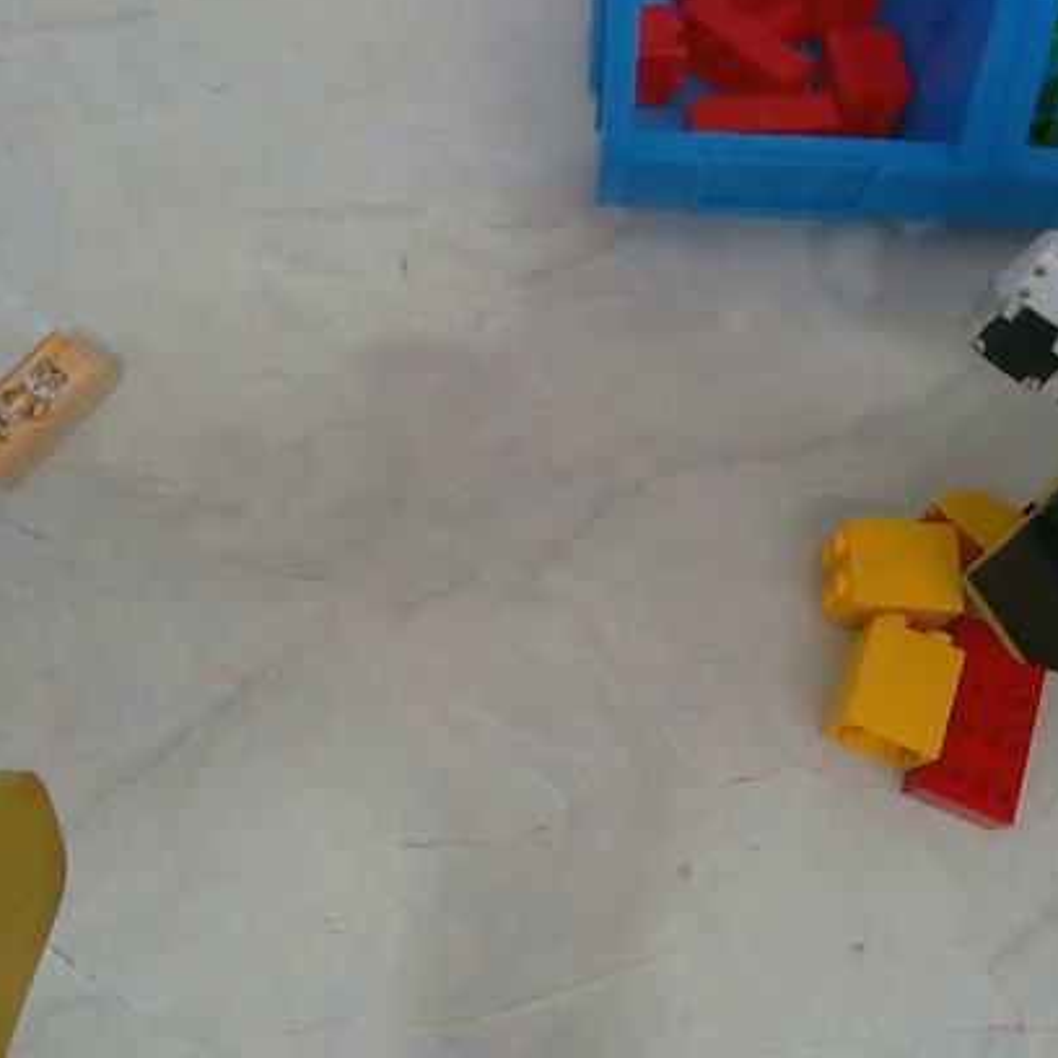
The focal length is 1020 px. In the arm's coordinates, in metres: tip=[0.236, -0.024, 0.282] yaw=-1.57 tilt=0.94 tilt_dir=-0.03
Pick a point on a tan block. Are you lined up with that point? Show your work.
Tan block: at (32, 400)
Spot straight below the gripper: (523, 932)
Gap right in the picture ≈ -0.191 m
Gap up in the picture ≈ 0.183 m
Picture right, in the arm's axes = (cos(yaw), sin(yaw)) = (cos(-1.57), sin(-1.57)) = (0.001, -1.000)
Picture up, in the arm's axes = (-sin(yaw), cos(yaw)) = (1.000, 0.001)
Move = gap right · picture right + gap up · picture up = -0.191 · (0.001, -1.000) + 0.183 · (1.000, 0.001) = (0.183, 0.191) m
New position = tip + move = (0.236, -0.024) + (0.183, 0.191) = (0.419, 0.167) m
Distance to move = √(0.183² + 0.191²) = 0.265 m
Lined up (within 0.02 m)? 0.265 ≥ 0.02, so no
